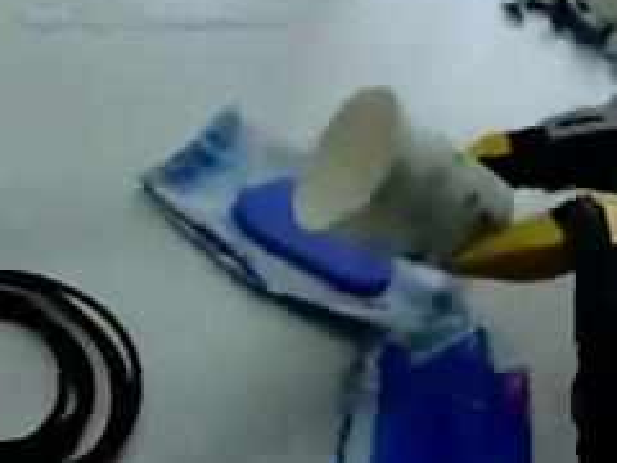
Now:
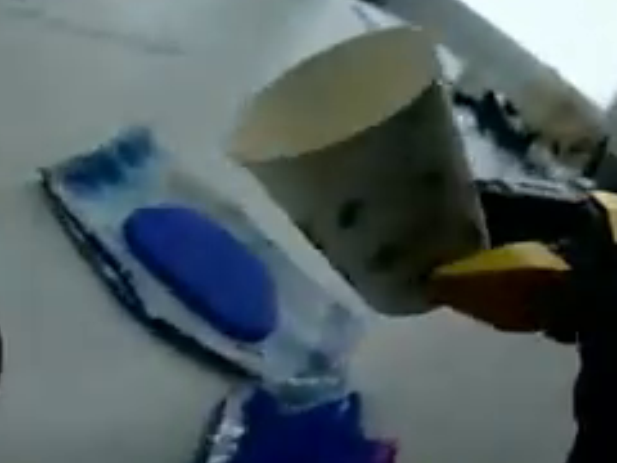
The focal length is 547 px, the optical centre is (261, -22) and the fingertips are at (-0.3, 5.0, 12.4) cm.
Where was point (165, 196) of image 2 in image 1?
[264, 171]
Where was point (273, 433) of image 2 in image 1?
[408, 382]
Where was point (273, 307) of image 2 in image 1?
[389, 257]
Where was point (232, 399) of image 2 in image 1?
[368, 357]
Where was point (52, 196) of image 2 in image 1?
[158, 199]
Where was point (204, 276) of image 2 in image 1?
[318, 241]
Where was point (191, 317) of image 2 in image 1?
[313, 285]
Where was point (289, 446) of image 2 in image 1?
[424, 392]
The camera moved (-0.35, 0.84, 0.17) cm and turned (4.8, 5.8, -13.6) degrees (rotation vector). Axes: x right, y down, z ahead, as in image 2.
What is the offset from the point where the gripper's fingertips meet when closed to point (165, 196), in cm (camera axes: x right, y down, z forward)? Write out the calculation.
In image 1: (264, 171)
Lens distortion: too large to triangulate
Depth by eye ≈ 34.4 cm
Right of the camera ≈ -6.4 cm
Down from the camera ≈ 14.7 cm
Offset = (right, down, depth) - fingertips = (-6.4, 14.7, 34.4) - (-0.3, 5.0, 12.4) = (-6.1, 9.7, 22.0) cm
Between the fingers? no
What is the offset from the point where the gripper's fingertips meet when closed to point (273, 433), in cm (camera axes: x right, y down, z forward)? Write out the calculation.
In image 1: (408, 382)
Lens distortion: too large to triangulate
Depth by eye ≈ 20.1 cm
Right of the camera ≈ 0.6 cm
Down from the camera ≈ 22.5 cm
Offset = (right, down, depth) - fingertips = (0.6, 22.5, 20.1) - (-0.3, 5.0, 12.4) = (0.9, 17.5, 7.7) cm
Between the fingers? no
